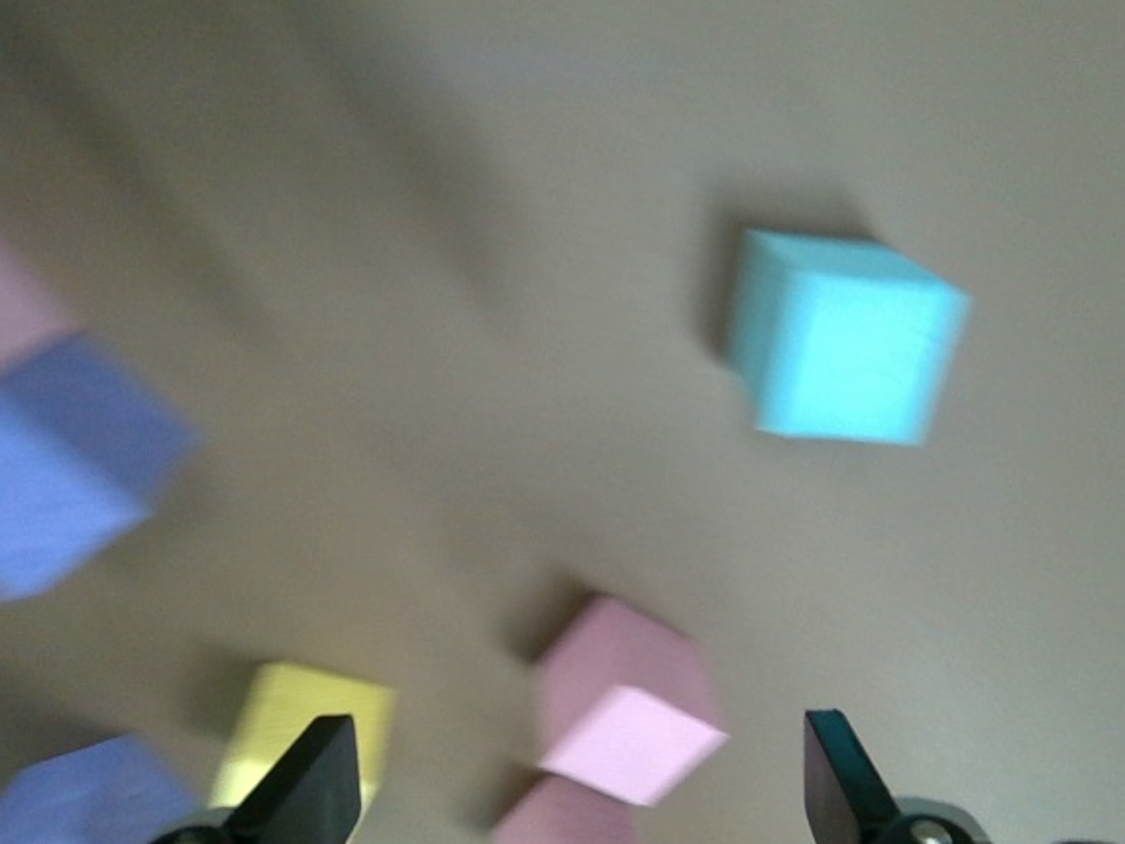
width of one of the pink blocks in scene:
9.6 centimeters
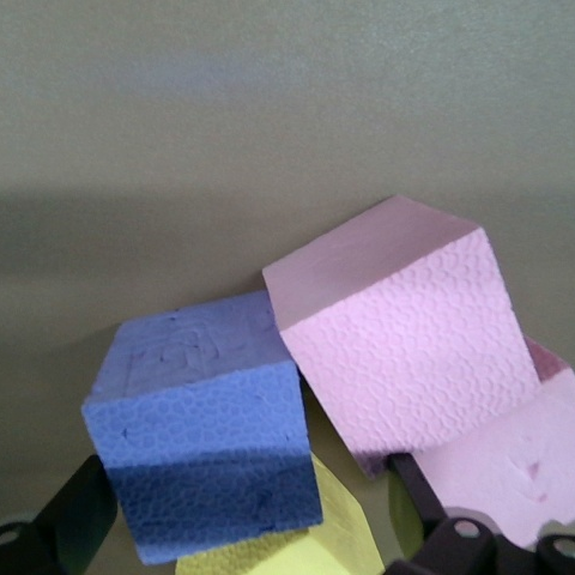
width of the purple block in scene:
5.7 centimeters
